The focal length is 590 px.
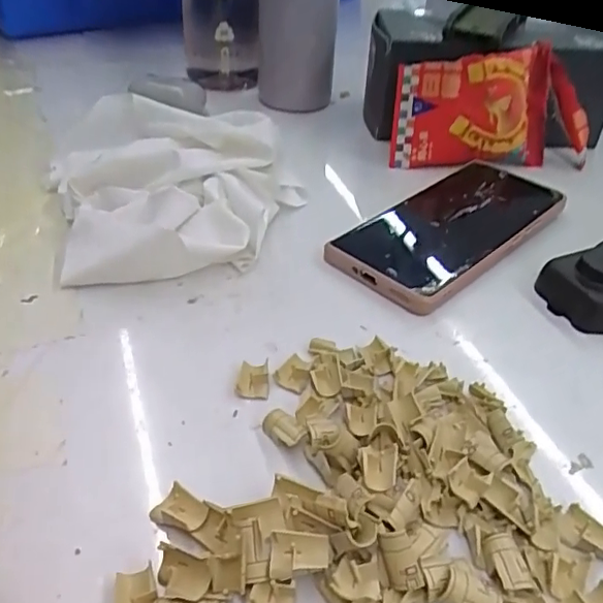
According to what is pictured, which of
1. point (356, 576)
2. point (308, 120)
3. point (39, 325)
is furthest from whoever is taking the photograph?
point (308, 120)

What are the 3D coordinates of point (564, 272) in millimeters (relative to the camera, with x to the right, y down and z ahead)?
(146, -16, 327)

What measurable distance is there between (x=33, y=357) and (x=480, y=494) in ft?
0.682

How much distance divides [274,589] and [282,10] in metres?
0.442

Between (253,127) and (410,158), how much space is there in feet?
0.404

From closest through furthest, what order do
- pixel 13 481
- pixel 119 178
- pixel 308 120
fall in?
pixel 13 481, pixel 119 178, pixel 308 120

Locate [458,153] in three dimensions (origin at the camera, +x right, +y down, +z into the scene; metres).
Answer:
(0.116, -0.109, 0.435)

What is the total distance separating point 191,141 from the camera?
385mm

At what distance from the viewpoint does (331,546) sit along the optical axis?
0.667 ft

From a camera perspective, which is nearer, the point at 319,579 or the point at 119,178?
the point at 319,579

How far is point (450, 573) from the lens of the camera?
7.61 inches

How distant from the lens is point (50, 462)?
0.236 m

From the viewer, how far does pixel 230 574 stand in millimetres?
197

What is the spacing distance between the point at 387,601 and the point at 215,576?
0.057 m

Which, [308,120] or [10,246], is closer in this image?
[10,246]

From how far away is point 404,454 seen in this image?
0.766 ft

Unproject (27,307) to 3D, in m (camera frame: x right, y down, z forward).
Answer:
(-0.144, 0.003, 0.309)

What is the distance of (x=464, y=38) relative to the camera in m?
0.432

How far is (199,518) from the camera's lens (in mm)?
214

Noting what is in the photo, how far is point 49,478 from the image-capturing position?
231mm

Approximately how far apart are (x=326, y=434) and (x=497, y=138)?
0.291 meters

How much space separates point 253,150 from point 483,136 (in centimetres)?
17.2

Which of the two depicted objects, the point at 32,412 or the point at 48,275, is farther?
the point at 48,275
